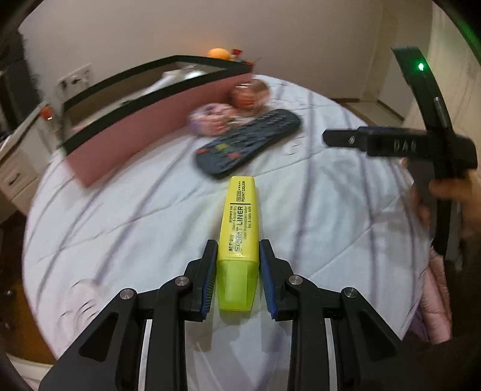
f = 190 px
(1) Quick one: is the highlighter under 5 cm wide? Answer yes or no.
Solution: Yes
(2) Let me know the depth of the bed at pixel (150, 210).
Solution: 13.8 cm
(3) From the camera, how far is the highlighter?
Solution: 10.8 cm
